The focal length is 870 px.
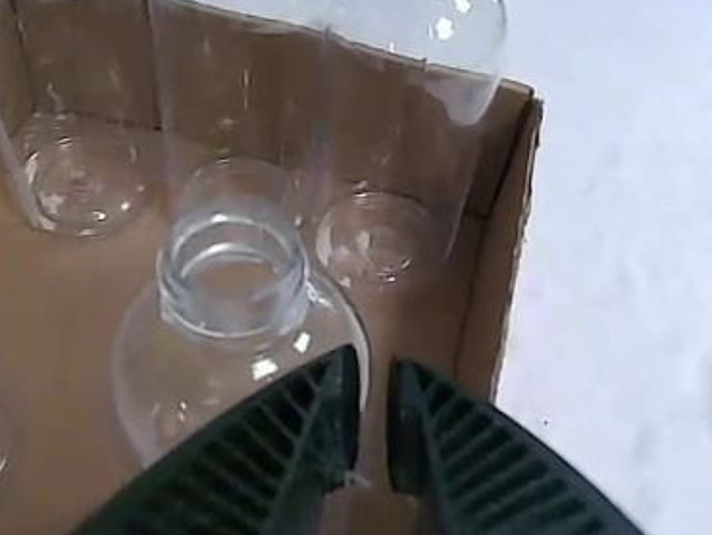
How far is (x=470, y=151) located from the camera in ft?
0.747

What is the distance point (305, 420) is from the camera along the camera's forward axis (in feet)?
0.388

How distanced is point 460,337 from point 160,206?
0.329 ft

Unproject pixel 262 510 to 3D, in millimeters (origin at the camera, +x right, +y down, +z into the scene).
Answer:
(-11, 28, 101)

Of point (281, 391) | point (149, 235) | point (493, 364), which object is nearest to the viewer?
point (281, 391)

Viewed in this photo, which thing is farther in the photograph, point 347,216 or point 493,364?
point 347,216

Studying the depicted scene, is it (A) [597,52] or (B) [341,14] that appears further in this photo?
(A) [597,52]

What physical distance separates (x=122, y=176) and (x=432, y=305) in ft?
0.333

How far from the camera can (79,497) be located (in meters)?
0.219

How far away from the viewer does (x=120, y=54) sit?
0.246 meters

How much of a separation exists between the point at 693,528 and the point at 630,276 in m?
0.083

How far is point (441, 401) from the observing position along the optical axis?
0.408 ft

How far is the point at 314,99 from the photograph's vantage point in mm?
228

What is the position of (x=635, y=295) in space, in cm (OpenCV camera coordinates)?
(9.0, 0.9, 27.3)

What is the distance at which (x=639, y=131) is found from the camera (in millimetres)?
319

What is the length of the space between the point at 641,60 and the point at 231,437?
28.5 centimetres

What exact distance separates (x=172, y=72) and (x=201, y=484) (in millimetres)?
148

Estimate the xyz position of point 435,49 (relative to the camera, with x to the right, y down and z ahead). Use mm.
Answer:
(18, -49, 193)

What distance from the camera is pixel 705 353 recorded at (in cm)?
26.2

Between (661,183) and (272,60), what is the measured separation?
6.19 inches

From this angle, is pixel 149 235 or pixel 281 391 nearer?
pixel 281 391

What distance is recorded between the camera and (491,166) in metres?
0.263

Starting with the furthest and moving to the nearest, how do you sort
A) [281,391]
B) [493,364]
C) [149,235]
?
[149,235], [493,364], [281,391]
